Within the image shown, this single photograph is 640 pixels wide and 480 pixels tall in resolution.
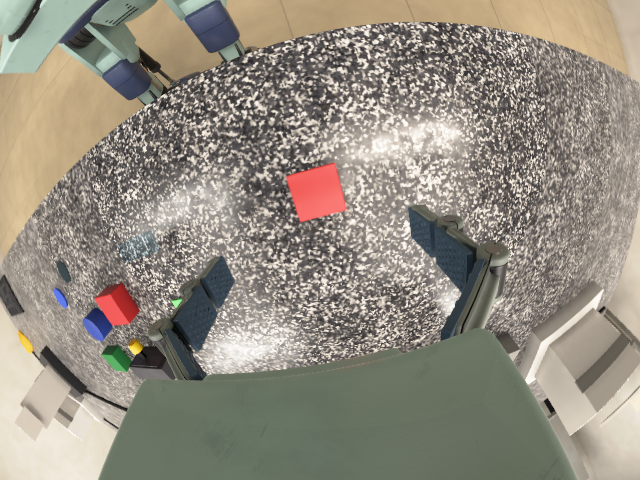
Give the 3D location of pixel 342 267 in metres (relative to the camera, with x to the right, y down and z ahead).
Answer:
(0.036, 0.045, 0.388)

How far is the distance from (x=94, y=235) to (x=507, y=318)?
0.993 metres

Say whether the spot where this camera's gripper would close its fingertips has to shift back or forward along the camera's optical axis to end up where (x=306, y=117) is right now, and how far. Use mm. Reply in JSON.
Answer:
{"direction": "forward", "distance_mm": 124}

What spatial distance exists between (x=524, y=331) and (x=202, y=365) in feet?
2.978

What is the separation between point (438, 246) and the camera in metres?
0.121

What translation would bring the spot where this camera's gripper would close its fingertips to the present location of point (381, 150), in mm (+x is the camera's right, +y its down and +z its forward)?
(89, -130, 143)

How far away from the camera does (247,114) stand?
29.0 centimetres

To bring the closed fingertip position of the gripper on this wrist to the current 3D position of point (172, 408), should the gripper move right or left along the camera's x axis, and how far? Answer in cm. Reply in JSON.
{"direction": "left", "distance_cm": 3.1}

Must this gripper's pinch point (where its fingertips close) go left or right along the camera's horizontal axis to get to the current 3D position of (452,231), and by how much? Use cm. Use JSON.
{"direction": "right", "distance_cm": 7.2}

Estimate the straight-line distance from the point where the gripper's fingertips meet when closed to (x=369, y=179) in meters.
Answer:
0.198

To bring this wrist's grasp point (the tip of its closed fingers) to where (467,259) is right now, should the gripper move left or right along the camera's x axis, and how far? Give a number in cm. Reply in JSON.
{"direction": "right", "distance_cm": 6.8}

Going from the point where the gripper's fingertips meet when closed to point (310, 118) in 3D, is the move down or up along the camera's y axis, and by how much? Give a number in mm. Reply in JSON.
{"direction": "up", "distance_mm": 168}

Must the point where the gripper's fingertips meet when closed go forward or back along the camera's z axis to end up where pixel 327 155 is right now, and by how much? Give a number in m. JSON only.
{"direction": "forward", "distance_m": 0.146}

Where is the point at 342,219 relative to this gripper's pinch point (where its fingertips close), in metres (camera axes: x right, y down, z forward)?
(0.036, -0.035, 0.184)

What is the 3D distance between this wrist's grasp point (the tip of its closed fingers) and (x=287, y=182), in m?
0.187

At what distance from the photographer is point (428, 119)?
29.3cm

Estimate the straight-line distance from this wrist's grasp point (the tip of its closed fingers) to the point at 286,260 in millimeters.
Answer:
219

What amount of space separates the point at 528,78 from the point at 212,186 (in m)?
0.581

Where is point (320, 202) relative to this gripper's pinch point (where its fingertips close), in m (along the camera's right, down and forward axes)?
(0.004, -0.057, 0.165)

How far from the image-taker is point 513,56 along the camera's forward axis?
23.2 centimetres
